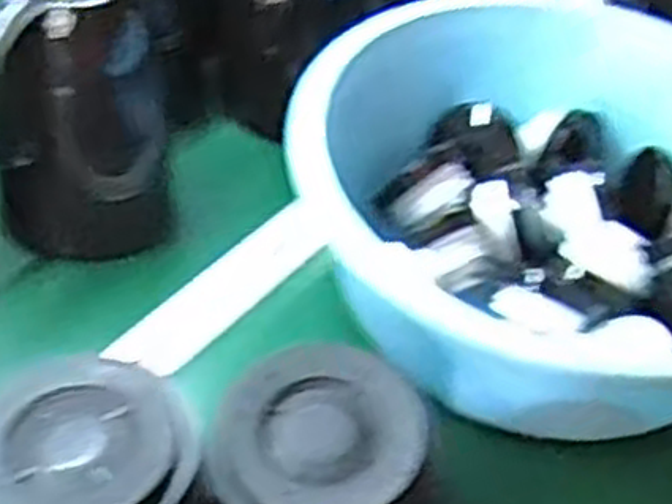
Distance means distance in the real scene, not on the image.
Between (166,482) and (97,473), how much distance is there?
0.115 feet

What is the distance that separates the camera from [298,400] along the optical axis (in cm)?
62.4

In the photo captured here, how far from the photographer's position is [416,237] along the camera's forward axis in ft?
2.577

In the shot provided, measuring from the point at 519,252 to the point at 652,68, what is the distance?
22.4cm

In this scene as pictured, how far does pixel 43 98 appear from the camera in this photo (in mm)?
734

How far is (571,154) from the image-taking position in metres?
0.898

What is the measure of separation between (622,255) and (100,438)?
1.324 ft

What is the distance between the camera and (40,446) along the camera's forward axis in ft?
1.879

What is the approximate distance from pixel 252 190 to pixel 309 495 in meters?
0.334

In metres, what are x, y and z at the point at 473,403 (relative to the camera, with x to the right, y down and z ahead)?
(0.086, 0.095, 0.693)

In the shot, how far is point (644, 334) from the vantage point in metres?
0.742

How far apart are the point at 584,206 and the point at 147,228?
325 millimetres

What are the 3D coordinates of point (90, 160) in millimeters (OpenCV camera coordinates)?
(-170, -63, 772)

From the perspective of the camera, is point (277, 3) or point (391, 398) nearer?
point (391, 398)

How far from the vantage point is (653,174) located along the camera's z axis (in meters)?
0.838

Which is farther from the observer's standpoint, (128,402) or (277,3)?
(277,3)

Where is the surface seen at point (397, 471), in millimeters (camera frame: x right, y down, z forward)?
(33, 119, 598)

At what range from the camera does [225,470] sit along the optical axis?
602 millimetres

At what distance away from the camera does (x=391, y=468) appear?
599mm

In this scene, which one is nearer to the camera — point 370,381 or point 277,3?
point 370,381
